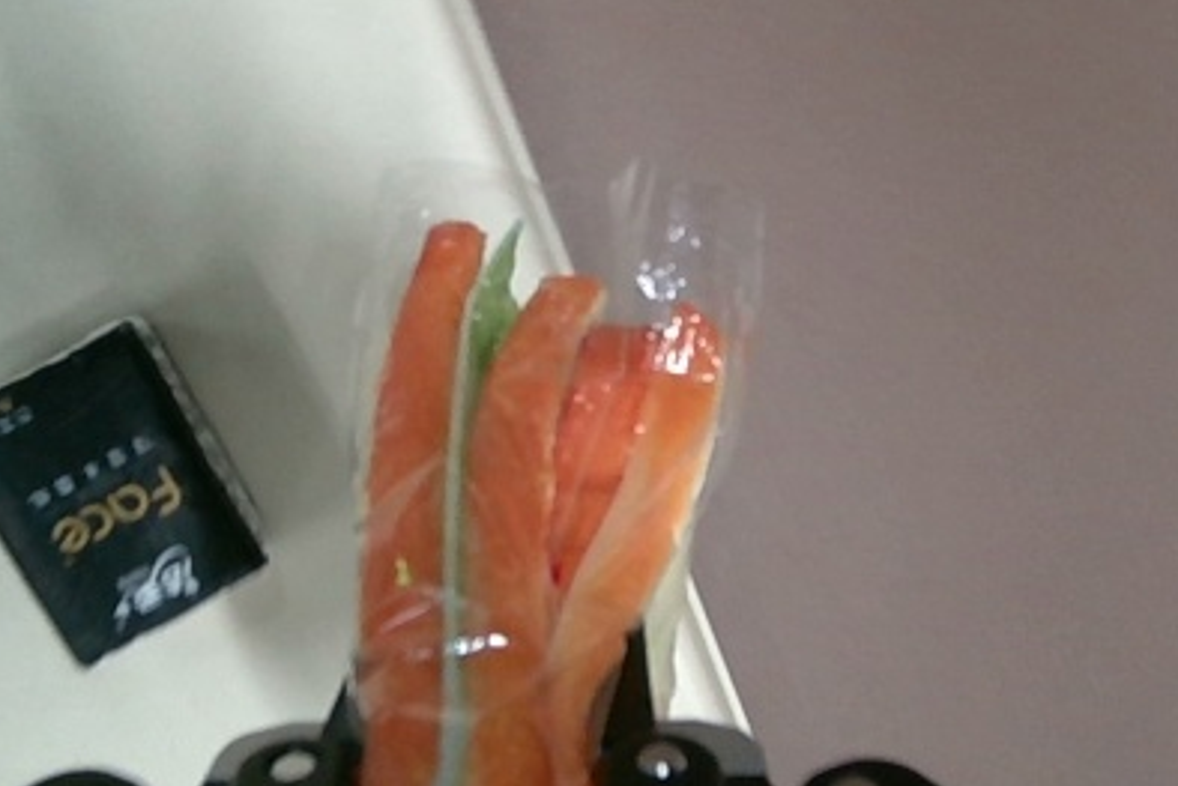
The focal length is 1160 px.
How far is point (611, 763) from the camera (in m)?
0.110
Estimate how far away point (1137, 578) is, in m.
0.379
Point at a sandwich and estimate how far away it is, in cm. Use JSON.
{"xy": [515, 479], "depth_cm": 13.6}
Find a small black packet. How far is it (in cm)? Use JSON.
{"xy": [100, 491], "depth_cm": 28.8}
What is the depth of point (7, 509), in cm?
28.4
